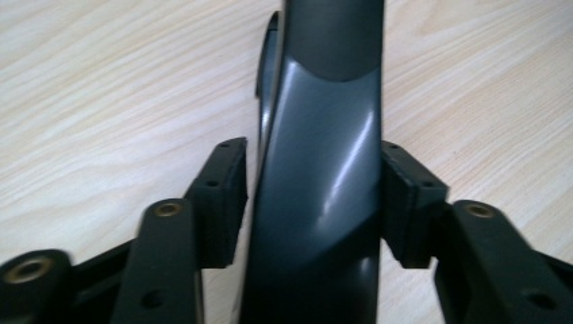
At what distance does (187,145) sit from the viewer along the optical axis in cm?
16.3

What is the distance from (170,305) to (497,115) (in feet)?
0.704

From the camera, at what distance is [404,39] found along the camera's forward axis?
19.8 cm

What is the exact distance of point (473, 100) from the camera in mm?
188

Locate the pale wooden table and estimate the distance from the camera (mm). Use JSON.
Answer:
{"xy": [102, 88], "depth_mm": 168}

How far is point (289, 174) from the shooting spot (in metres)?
0.087

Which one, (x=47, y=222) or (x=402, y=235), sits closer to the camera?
(x=402, y=235)

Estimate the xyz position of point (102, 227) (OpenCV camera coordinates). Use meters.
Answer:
(-0.092, 0.033, 0.146)

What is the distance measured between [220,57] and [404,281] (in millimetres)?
166

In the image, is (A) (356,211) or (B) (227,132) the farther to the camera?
(B) (227,132)

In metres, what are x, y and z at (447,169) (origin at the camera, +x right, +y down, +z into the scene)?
(0.096, 0.005, 0.171)

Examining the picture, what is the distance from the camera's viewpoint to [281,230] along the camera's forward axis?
8.5cm

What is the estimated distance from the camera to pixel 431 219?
0.251ft

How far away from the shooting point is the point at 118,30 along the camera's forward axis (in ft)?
0.592

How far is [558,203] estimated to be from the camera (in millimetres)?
172

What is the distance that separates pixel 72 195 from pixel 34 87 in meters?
0.070

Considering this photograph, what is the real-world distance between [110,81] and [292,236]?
15.1cm

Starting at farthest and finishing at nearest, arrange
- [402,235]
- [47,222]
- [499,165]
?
[499,165], [47,222], [402,235]
